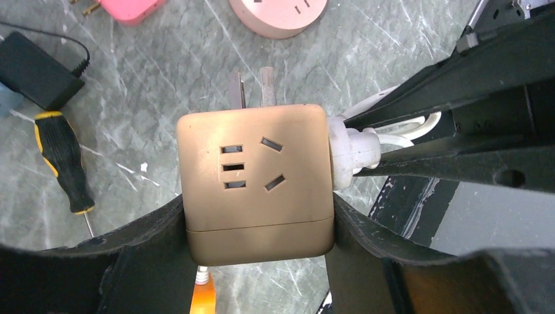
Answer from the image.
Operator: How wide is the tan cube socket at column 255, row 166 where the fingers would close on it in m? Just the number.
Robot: 0.054
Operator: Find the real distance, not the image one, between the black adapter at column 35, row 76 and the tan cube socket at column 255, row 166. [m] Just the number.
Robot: 0.211
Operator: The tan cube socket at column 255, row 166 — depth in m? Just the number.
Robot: 0.100
